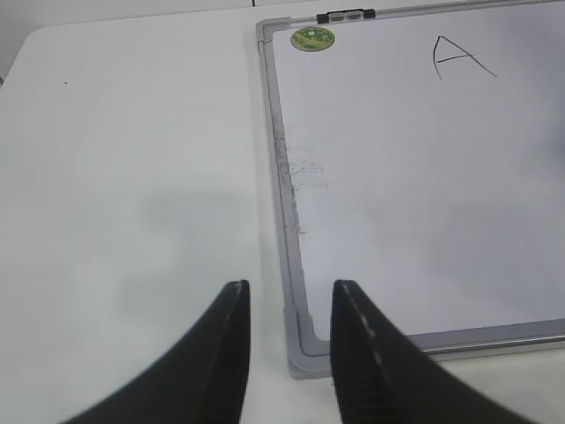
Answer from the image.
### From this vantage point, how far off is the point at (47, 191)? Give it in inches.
roughly 16.6in

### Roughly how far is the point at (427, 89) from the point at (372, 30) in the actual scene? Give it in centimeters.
roughly 12.6cm

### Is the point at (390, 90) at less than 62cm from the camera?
yes

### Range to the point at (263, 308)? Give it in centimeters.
roughly 33.3cm

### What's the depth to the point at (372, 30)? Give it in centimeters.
roughly 54.5cm

